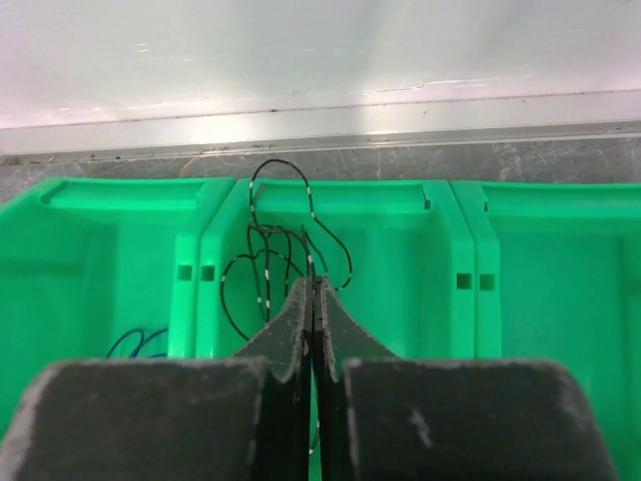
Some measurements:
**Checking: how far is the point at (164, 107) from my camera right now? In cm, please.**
26.6 cm.

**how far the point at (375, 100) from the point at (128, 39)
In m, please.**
0.152 m.

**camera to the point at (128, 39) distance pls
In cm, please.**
19.6 cm.

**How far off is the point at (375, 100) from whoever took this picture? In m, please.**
0.266 m.

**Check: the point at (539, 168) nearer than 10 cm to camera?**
No.

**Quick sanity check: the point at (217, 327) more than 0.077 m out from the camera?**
Yes.

